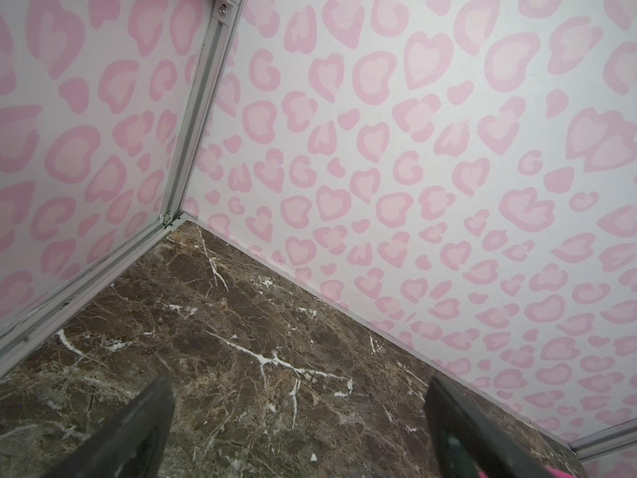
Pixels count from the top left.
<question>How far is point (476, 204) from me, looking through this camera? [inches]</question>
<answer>around 20.6 inches</answer>
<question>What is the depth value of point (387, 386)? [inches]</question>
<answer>around 21.3 inches</answer>
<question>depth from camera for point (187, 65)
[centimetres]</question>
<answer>around 40.3 centimetres</answer>
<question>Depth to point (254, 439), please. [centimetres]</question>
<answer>around 34.7 centimetres</answer>
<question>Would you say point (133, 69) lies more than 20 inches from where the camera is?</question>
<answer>no</answer>
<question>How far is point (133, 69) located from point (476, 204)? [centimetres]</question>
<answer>around 57.7 centimetres</answer>
